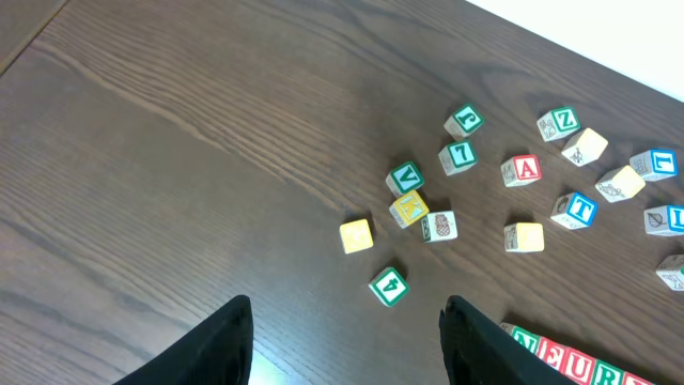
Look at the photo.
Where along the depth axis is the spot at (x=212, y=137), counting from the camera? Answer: Somewhere near 16.5 in.
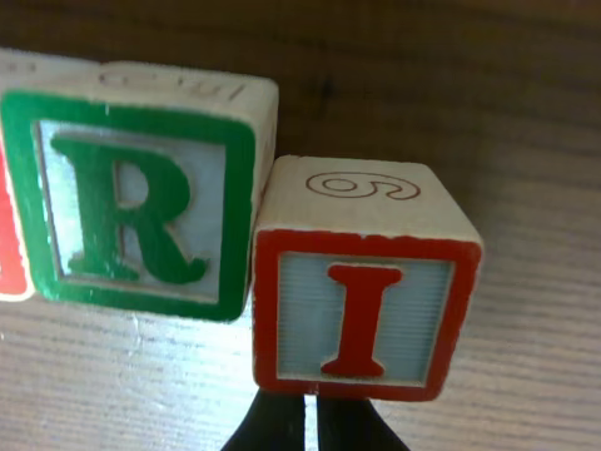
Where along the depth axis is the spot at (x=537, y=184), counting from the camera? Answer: Somewhere near 3.1 in.
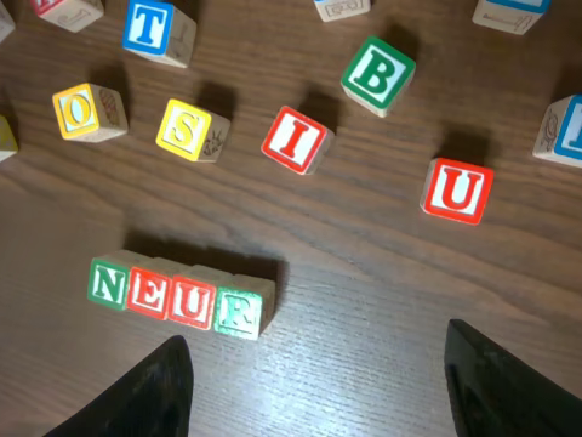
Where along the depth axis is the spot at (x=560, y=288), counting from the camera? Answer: Somewhere near 8.8 in.
